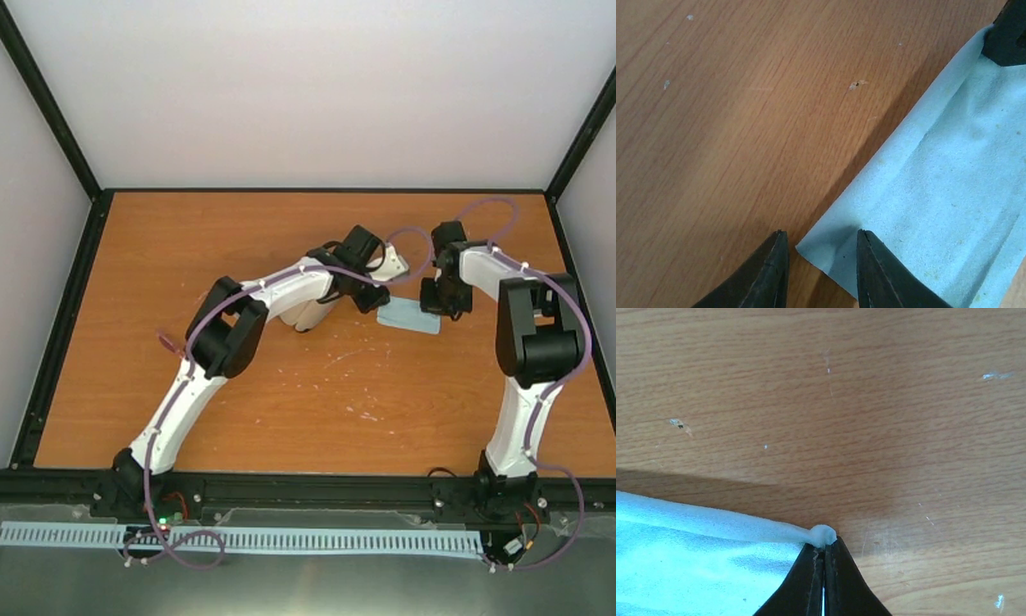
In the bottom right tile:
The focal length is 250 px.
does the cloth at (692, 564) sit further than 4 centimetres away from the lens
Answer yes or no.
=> Yes.
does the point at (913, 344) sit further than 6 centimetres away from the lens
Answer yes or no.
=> Yes.
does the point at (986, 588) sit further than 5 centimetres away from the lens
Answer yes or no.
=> Yes.
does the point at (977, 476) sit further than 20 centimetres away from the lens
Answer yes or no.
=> No.
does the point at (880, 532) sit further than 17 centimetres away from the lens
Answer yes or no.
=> No.
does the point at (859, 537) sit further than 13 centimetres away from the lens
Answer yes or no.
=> No.
